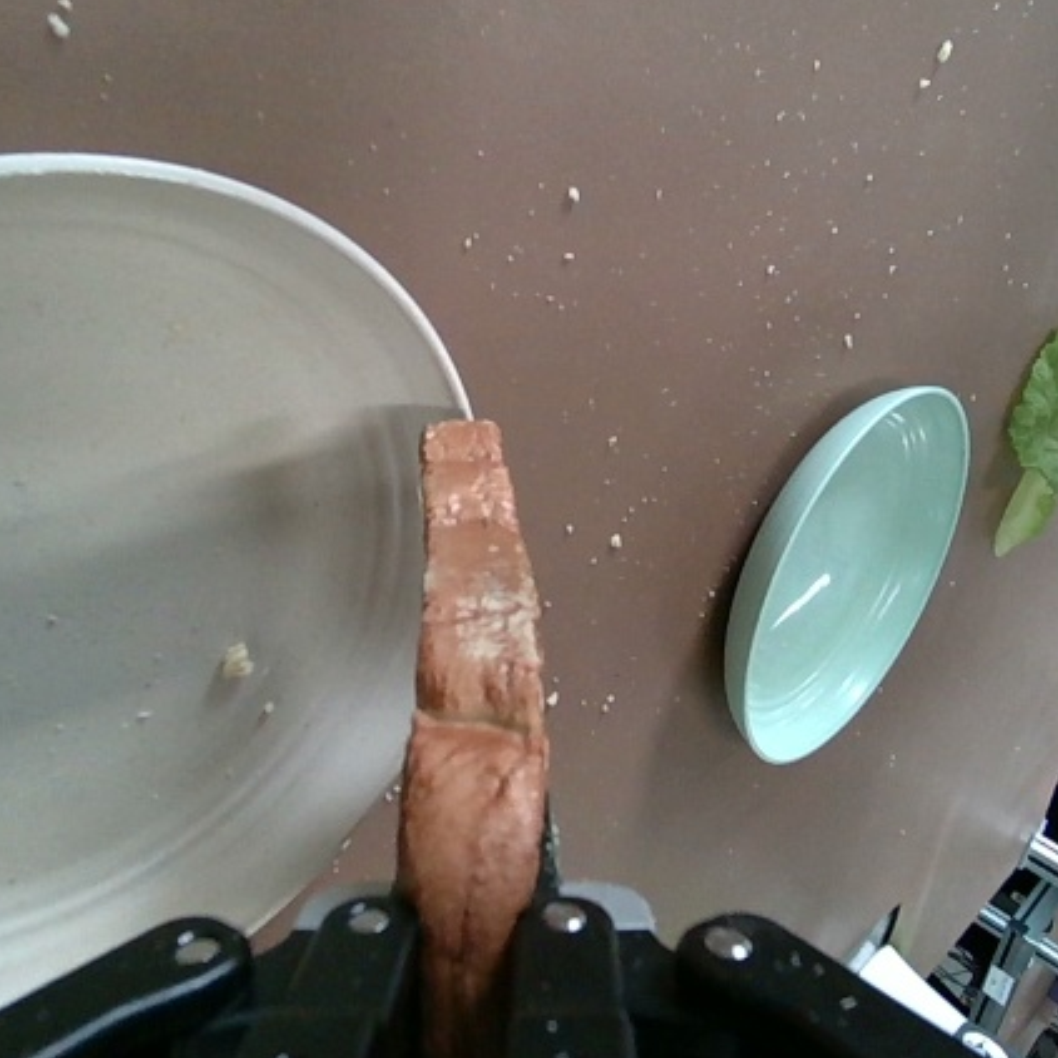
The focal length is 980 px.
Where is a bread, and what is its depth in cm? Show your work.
Position in the image: (480, 753)
Edge pixels: (410, 741), (547, 749)
Size in pixels = √((547 - 410)² + (749 - 741)²) = 137 px
Actual size ≈ 1.9 cm
Distance = focal length × actual size / size in pixels = 980 × 1.9 / 137 = 13.6 cm
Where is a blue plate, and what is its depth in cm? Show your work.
Position in the image: (853, 540)
Edge pixels: (752, 747), (933, 386)
Size in pixels = √((933 - 752)² + (747 - 386)²) = 404 px
Actual size ≈ 19.4 cm
Distance = focal length × actual size / size in pixels = 980 × 19.4 / 404 = 47.1 cm
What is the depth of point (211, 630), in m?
0.232
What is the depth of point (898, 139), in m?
0.398
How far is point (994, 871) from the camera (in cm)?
125.7
